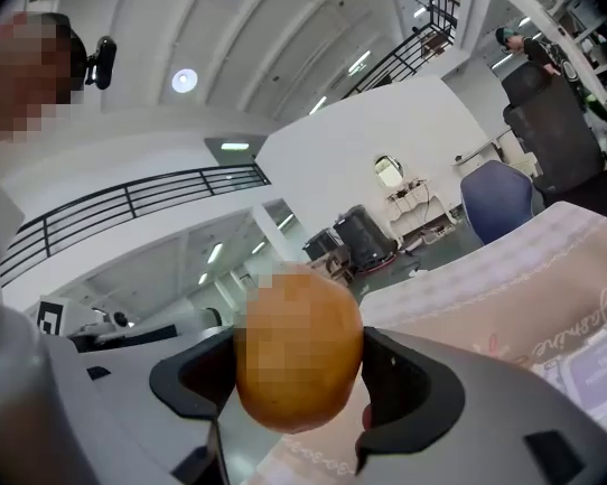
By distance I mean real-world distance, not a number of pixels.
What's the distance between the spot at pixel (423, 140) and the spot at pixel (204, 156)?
393.3 centimetres.
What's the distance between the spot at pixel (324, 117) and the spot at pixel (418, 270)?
285.4 centimetres.
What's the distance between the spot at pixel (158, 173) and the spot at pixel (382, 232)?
381.4 centimetres.
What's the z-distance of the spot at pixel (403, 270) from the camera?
186.9 centimetres.
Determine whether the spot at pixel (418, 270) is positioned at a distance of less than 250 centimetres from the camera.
Yes.
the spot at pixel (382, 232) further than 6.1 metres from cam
No.
